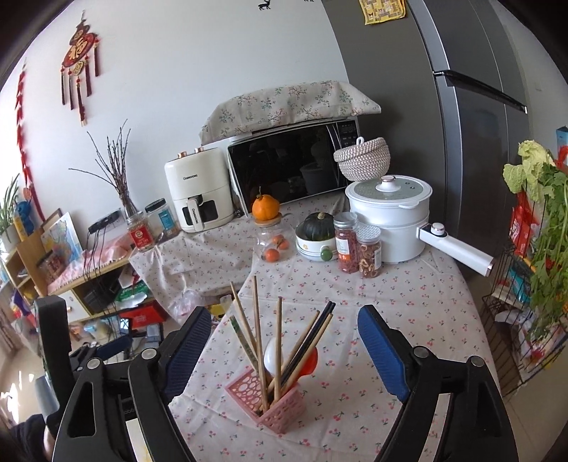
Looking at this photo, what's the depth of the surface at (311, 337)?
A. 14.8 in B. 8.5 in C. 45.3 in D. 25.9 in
B
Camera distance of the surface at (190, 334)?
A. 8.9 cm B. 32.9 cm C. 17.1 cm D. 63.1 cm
A
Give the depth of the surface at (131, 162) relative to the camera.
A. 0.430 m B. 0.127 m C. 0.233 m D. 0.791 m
D
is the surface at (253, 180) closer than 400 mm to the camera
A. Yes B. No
B
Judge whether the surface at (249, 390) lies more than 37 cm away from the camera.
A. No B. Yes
A
